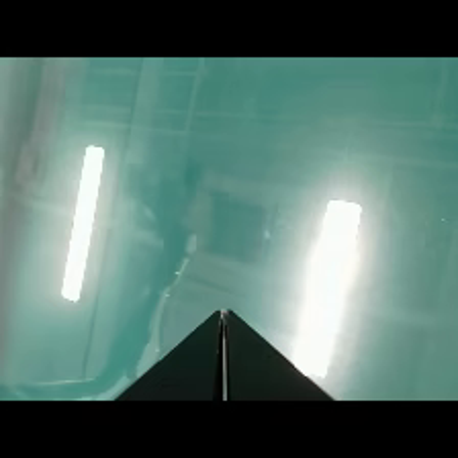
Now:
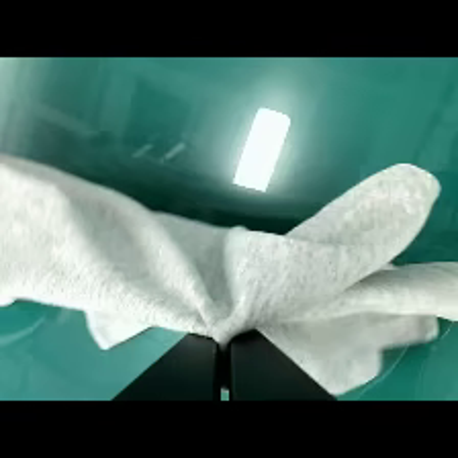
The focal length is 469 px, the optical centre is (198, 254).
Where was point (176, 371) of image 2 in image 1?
on the gripper
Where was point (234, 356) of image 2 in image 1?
on the gripper
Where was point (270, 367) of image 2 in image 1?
on the gripper
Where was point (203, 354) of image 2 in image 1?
on the gripper
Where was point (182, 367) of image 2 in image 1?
on the gripper
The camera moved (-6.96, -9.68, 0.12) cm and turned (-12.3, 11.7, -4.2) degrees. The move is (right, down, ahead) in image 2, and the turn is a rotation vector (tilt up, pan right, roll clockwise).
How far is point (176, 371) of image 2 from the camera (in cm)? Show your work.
In image 1: it moves with the camera, so can't triangulate
Depth by eye ≈ 11.8 cm
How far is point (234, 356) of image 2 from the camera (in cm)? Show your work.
In image 1: it moves with the camera, so can't triangulate
Depth by eye ≈ 12.8 cm
